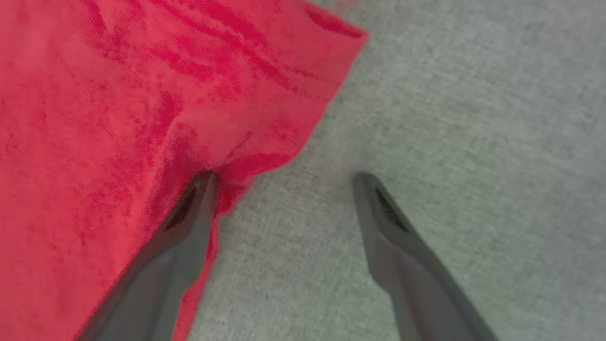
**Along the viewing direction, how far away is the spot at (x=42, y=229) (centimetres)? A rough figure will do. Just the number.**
10

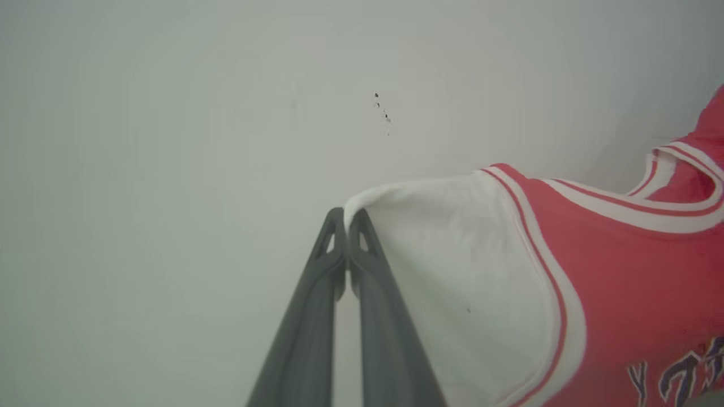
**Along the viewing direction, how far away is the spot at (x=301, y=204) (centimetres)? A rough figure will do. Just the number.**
34

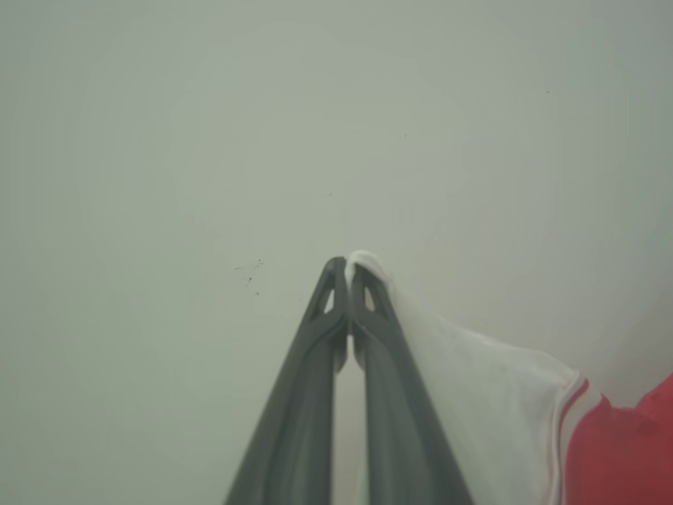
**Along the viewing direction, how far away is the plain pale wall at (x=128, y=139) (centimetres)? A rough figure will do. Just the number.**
33

